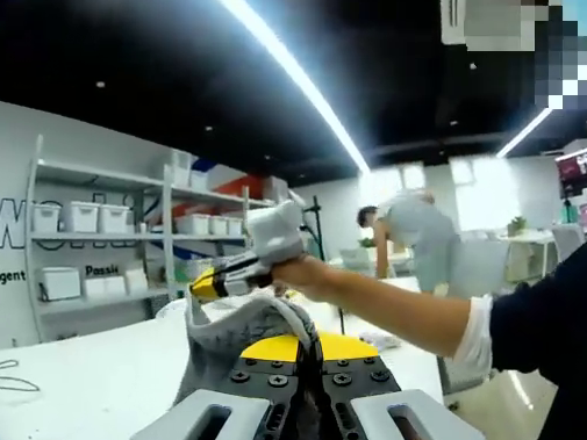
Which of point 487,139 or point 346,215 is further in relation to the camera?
point 346,215

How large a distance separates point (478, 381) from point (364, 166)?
5.302 meters

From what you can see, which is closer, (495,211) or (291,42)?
(291,42)

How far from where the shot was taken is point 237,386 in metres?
0.065

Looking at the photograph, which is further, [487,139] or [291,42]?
[487,139]

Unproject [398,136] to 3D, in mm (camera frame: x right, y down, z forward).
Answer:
(1947, -1587, 4159)

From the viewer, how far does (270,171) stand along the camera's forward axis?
208.86 inches

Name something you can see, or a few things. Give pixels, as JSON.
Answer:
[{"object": "towel", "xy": [236, 332]}]

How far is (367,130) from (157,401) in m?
4.324

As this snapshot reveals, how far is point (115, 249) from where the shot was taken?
228.3 cm

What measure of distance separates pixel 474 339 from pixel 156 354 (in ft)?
2.731

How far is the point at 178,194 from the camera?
282.2 centimetres

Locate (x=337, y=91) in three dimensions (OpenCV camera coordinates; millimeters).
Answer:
(528, -1605, 2736)

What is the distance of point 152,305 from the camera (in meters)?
2.507

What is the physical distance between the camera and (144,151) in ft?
9.198

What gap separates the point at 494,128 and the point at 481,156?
1483 mm

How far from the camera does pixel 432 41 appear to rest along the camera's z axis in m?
1.658

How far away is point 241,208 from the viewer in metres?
4.164
